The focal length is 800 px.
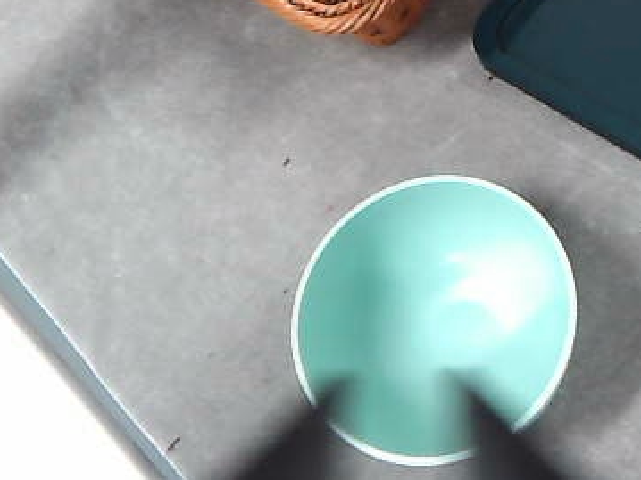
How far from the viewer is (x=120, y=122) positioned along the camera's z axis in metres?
0.517

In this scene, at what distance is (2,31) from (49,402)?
29.3 cm

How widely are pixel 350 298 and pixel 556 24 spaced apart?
0.595 feet

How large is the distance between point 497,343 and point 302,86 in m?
0.197

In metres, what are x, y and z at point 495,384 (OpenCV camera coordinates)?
(0.075, 0.063, 0.345)

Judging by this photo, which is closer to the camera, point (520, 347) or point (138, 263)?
point (520, 347)

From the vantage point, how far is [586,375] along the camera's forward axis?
0.340m

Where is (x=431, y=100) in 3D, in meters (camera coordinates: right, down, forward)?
(0.059, -0.075, 0.426)

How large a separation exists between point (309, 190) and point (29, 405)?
0.630 feet

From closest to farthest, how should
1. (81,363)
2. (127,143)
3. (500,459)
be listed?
(500,459), (81,363), (127,143)

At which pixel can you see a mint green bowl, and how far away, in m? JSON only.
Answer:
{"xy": [434, 313], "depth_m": 0.376}

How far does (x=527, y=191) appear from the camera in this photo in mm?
383

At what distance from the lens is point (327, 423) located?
103mm

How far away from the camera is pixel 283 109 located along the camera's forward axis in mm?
466

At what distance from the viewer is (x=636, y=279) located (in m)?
0.345

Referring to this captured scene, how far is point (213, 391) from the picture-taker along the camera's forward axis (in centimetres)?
41.6

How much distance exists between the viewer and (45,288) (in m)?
0.489

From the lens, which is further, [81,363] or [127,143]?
[127,143]
